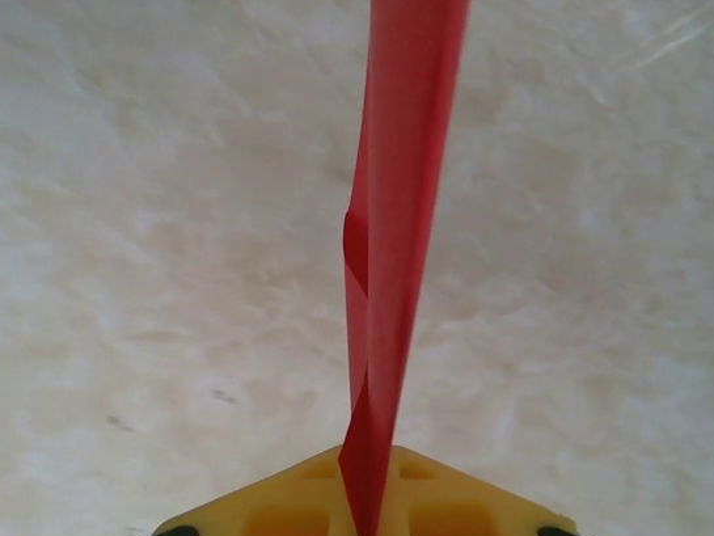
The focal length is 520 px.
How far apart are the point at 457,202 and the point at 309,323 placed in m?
0.14

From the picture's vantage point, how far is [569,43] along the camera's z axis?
1.374ft

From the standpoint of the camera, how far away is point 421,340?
1.091 ft

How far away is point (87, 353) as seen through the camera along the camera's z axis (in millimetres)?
263

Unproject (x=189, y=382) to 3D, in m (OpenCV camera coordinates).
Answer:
(-0.091, 0.062, 0.279)

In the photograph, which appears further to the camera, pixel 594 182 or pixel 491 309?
pixel 594 182

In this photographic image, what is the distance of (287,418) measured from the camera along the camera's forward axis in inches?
11.61

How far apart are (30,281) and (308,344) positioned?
0.15m

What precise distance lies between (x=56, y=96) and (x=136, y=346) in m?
0.14

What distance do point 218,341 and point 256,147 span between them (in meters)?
0.12

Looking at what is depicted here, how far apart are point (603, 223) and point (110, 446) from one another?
14.71 inches

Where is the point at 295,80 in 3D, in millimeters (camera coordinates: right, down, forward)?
(-39, -118, 326)

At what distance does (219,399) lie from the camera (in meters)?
0.28

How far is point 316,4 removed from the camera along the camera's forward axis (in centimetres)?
33.9

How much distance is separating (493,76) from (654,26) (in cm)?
20.1

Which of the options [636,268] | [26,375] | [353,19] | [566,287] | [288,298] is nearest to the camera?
[26,375]

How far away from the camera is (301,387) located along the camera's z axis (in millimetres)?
301

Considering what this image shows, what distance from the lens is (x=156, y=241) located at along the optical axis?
0.28 metres

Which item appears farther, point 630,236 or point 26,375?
point 630,236

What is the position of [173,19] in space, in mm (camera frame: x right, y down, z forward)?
(-107, -146, 304)

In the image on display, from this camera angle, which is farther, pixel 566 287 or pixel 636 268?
pixel 636 268

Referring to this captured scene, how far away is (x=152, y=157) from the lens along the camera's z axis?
0.947 ft

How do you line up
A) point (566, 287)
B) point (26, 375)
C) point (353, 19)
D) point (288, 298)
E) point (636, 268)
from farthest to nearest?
point (636, 268) → point (566, 287) → point (353, 19) → point (288, 298) → point (26, 375)
